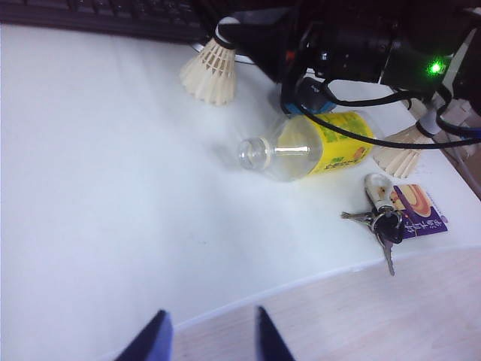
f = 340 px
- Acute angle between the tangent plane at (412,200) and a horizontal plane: 1 deg
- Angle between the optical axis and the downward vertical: 44 deg
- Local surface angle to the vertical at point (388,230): 22 deg
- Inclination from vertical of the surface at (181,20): 86 deg
